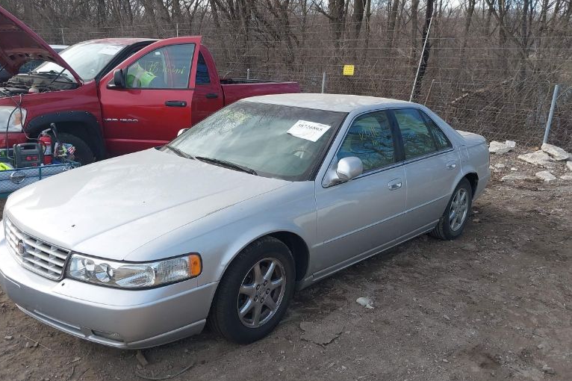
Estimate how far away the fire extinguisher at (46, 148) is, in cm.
551.6
